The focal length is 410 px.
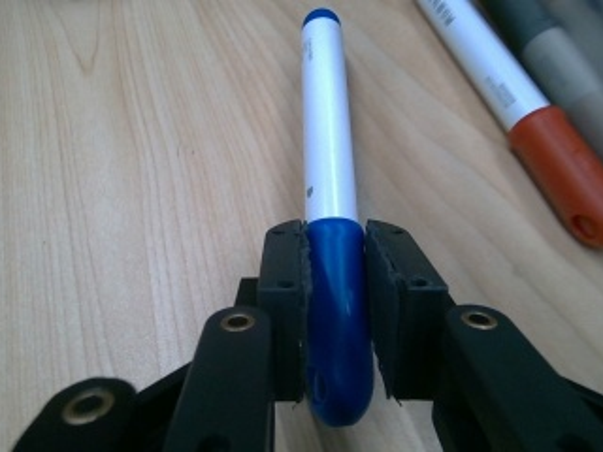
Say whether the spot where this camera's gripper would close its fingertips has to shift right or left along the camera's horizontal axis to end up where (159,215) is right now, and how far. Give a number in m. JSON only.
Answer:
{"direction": "left", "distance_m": 0.054}

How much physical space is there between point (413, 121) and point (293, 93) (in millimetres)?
46

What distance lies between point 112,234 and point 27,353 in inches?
1.55

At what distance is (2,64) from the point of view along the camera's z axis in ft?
0.54

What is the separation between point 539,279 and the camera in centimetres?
12.1

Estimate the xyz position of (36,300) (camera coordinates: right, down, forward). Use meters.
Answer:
(-0.076, 0.022, 0.117)

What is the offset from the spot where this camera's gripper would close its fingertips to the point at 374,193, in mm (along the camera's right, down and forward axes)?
(15, -18, 23)

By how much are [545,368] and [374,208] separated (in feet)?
0.27

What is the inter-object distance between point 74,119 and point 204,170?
0.182ft

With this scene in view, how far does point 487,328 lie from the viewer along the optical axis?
0.215 feet

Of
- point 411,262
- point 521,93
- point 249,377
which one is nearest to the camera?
point 249,377

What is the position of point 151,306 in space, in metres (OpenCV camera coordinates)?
(-0.043, 0.023, 0.117)

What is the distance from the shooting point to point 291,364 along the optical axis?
0.243ft

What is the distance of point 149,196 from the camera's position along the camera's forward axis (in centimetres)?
13.4

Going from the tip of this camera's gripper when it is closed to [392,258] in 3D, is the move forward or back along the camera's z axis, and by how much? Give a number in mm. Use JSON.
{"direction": "back", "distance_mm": 31}

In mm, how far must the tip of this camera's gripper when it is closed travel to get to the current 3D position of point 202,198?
49

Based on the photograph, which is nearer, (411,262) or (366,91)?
(411,262)

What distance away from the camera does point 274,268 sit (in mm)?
79

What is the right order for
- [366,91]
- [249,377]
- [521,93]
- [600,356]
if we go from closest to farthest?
1. [249,377]
2. [600,356]
3. [521,93]
4. [366,91]

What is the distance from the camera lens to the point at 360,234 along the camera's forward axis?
0.318 feet

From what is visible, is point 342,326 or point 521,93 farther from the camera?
point 521,93

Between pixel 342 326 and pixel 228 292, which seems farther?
pixel 228 292

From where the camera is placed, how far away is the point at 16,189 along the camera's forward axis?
135 mm

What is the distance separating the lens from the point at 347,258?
9.2 centimetres

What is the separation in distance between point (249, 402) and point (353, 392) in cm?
3.5

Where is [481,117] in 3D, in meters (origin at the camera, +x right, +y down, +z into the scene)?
(0.067, -0.040, 0.151)
